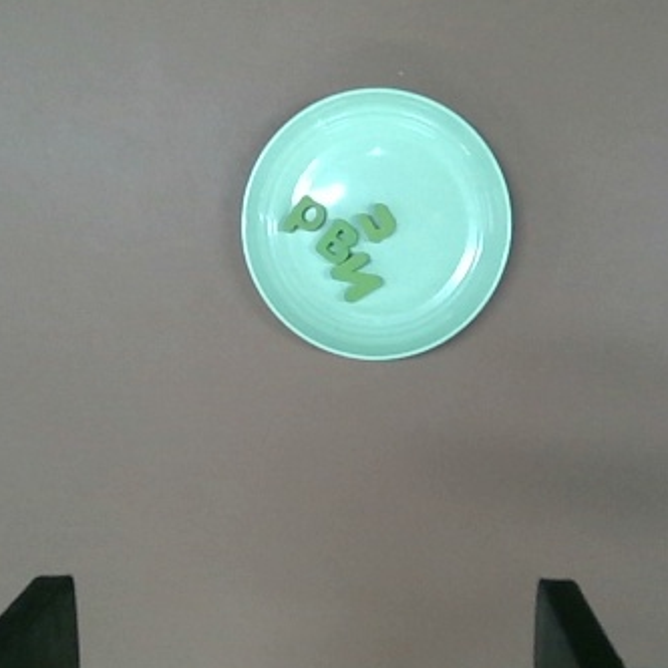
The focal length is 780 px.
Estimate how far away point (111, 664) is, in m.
0.653
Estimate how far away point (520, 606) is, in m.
0.634
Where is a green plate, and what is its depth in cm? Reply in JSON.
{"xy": [377, 220], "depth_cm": 59.4}
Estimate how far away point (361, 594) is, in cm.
63.8
